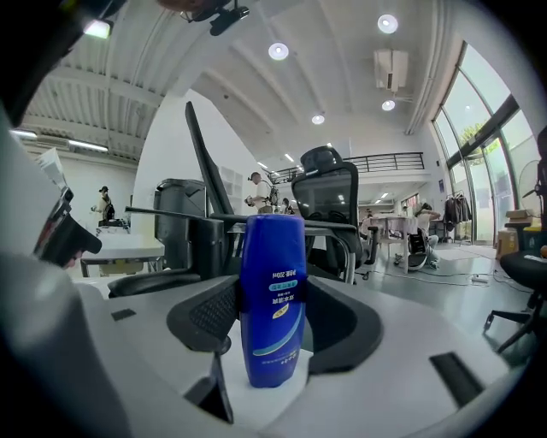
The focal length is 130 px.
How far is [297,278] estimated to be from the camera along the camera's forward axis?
85 mm

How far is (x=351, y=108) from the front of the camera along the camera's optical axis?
3.984 metres

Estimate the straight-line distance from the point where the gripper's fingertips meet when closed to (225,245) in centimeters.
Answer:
17.3

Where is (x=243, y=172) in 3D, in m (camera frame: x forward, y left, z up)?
(3.317, 0.813, 1.148)

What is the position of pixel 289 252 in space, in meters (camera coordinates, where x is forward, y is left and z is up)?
(0.085, -0.011, -0.025)

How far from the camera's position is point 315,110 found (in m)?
4.729

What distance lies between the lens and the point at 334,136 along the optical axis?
16.745 ft

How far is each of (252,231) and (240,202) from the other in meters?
3.124

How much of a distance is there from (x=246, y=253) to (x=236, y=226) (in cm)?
16.2

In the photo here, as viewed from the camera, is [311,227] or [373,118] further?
[373,118]

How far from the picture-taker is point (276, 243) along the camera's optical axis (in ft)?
0.275

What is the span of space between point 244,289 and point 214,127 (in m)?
3.633

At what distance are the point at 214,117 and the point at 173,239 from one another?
10.262ft

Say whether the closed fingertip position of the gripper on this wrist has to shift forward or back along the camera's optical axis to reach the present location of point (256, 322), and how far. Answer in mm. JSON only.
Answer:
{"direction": "back", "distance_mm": 30}

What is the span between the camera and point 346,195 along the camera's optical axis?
0.685 meters

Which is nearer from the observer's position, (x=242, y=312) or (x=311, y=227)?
(x=242, y=312)

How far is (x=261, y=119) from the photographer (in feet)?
17.552

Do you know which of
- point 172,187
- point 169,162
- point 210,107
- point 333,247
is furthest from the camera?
point 210,107

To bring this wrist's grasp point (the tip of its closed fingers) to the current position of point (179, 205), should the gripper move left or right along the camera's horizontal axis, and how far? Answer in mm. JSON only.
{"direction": "left", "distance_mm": 850}

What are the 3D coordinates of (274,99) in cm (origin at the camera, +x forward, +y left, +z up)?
(457.9, -5.1, 508.2)

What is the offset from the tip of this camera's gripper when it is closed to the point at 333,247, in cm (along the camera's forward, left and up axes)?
(64.3, -38.0, -14.7)

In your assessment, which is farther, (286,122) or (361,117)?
(286,122)

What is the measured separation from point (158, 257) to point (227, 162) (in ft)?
9.173

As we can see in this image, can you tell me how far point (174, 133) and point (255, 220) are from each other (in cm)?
224.4

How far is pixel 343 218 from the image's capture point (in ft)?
2.432

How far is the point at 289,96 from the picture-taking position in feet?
14.244

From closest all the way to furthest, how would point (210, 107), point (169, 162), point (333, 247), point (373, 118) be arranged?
point (333, 247), point (169, 162), point (210, 107), point (373, 118)
